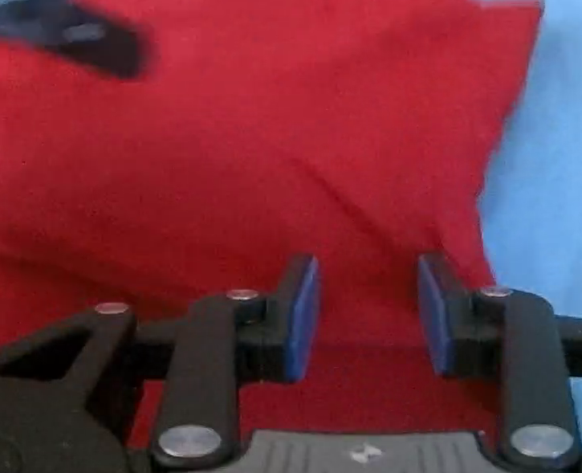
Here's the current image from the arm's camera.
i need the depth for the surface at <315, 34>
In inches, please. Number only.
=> 8.4
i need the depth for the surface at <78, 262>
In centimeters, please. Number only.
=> 16.9
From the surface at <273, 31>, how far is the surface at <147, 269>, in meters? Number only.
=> 0.106
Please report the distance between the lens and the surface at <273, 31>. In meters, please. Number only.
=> 0.217
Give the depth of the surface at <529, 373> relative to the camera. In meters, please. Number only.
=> 0.073
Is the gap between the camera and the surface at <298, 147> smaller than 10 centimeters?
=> No.
